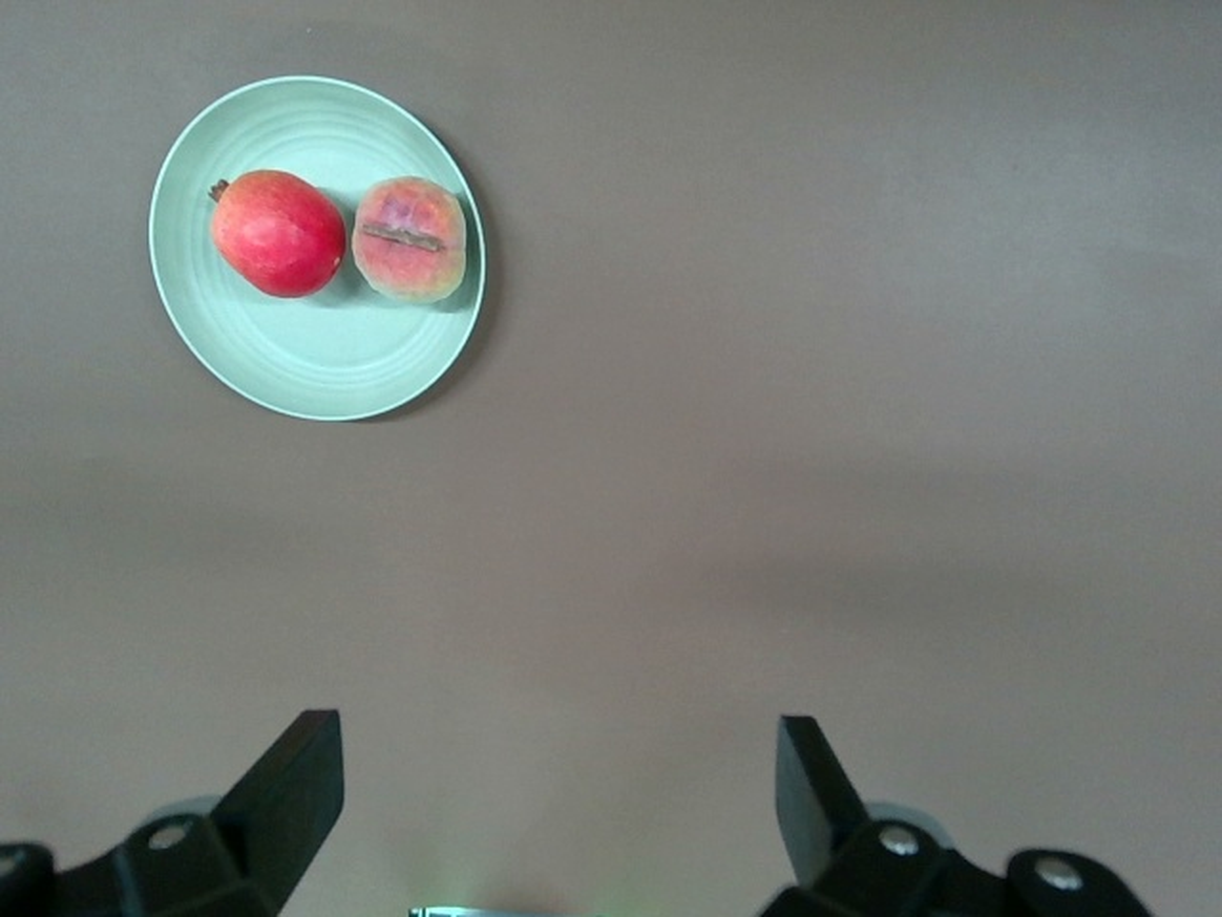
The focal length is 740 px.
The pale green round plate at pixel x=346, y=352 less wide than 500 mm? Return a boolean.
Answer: True
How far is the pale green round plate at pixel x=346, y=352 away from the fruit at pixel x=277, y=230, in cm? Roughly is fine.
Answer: Around 11 cm, point to point.
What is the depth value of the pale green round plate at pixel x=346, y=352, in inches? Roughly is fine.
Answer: 21 in from the camera.
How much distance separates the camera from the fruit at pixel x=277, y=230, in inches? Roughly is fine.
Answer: It's roughly 18 in from the lens.
